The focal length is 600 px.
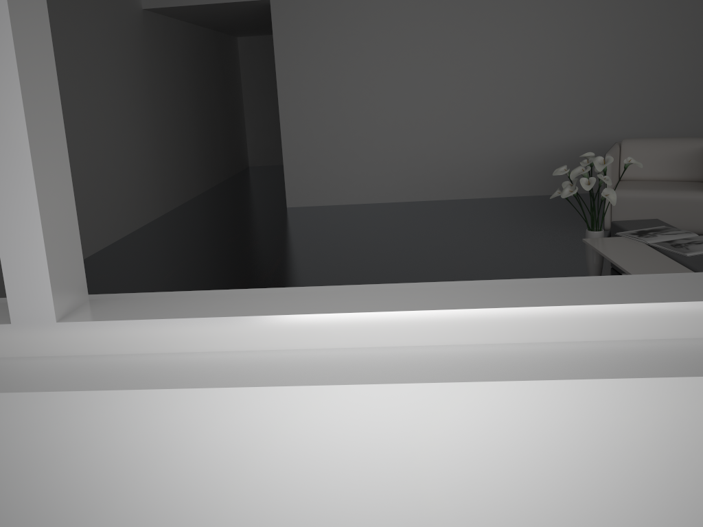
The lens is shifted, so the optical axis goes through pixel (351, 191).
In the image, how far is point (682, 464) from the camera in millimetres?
1315

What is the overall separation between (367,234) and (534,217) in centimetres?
156

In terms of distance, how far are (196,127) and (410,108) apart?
3146mm

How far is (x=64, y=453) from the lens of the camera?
4.66ft

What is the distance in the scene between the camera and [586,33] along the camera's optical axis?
626 centimetres

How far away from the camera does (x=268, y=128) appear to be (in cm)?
1071

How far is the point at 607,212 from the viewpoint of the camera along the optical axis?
4.70 metres

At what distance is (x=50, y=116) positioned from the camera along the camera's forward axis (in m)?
1.03

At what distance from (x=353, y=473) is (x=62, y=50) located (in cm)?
462

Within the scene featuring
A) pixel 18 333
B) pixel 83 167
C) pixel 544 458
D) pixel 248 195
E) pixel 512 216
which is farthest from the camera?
pixel 248 195

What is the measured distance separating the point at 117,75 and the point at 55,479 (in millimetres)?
5057

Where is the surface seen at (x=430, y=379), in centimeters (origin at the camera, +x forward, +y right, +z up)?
(87, 11, -27)

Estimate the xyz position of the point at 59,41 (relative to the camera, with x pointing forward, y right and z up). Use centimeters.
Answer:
(489, -236, 121)

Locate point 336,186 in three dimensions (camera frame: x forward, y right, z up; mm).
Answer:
(6732, -164, 45)

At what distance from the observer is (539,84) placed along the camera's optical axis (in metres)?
6.39

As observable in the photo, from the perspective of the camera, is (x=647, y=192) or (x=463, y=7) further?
(x=463, y=7)

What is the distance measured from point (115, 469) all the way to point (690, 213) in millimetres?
4302

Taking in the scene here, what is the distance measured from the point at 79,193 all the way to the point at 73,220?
438cm

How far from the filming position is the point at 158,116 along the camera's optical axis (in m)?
6.85

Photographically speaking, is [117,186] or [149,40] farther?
[149,40]

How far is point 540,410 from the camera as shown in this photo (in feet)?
4.32

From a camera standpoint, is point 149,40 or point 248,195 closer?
point 149,40

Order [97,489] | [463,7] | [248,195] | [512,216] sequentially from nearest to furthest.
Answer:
1. [97,489]
2. [512,216]
3. [463,7]
4. [248,195]
